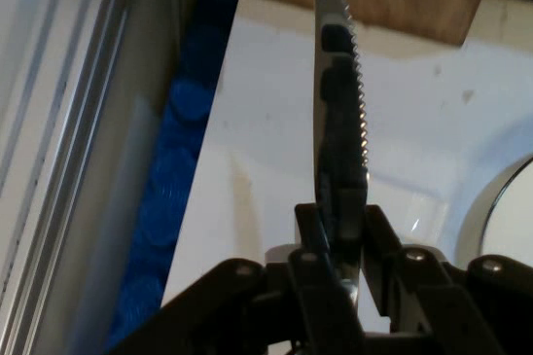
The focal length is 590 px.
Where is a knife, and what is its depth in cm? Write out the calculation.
Location: (340, 143)
Edge pixels: (313, 125), (364, 124)
Apparent size = √((364 - 313)² + (125 - 124)²) = 51 px
Physical size ≈ 1.4 cm
Distance = focal length × physical size / apparent size = 590 × 1.4 / 51 = 16.2 cm
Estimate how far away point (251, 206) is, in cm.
43.4
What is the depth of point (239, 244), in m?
0.43
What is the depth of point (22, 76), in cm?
50.2
